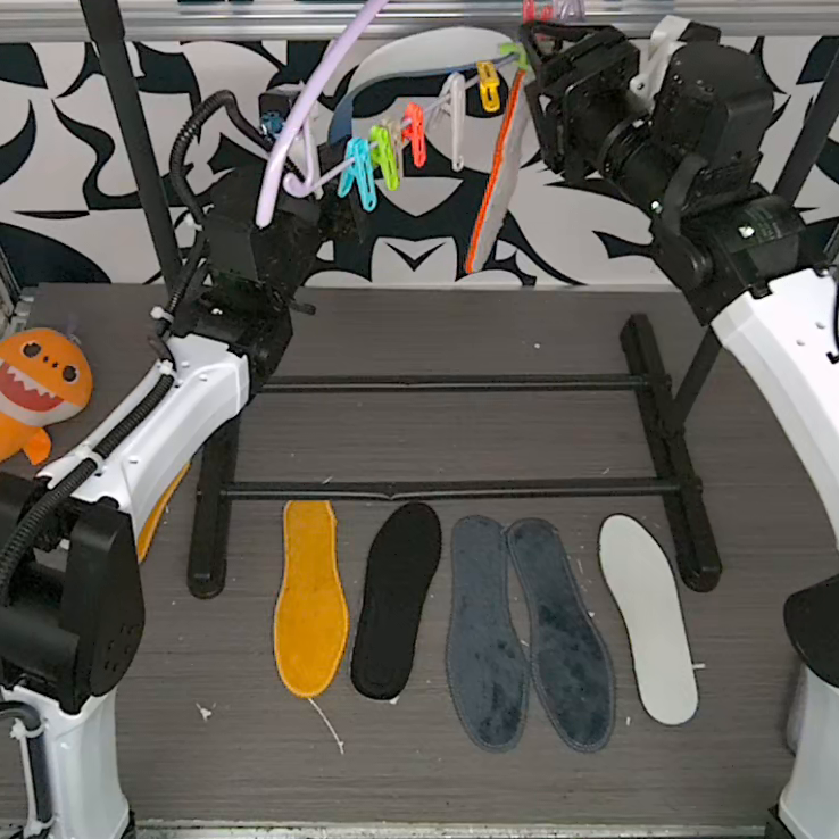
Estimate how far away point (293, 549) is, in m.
0.97
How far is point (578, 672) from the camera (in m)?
0.88
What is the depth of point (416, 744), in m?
0.85
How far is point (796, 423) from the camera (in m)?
0.53
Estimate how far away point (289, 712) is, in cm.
86.8
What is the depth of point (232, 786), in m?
0.83
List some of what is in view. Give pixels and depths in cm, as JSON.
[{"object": "black foam insole", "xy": [406, 553], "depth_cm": 97.9}, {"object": "orange shark plush toy", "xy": [35, 378], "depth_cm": 102.4}]
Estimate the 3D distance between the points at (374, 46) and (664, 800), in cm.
75.4
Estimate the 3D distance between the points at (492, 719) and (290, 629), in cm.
22.7
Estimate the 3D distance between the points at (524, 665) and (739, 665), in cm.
22.4
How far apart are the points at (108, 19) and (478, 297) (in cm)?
73.4
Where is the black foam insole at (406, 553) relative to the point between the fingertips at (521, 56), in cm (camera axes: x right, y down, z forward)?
-8.5, 46.0, 27.2
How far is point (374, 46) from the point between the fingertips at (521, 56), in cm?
14.8
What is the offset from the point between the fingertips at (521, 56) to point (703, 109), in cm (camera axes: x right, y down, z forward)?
8.4, 9.9, -17.2
